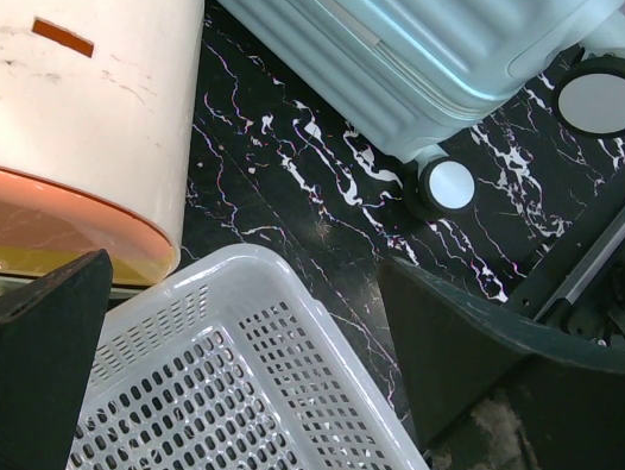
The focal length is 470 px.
- If the robot pushed the caster wheel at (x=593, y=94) sideways toward the luggage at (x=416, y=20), would it push to the right or left, as seen by the camera?
- left
- If you cut the picture in two and binned the half with the caster wheel, which half, left or right, did you bin?
- right
- Hit the luggage sideways toward the farthest side edge of the frame. Which way is that, right or left?
- left
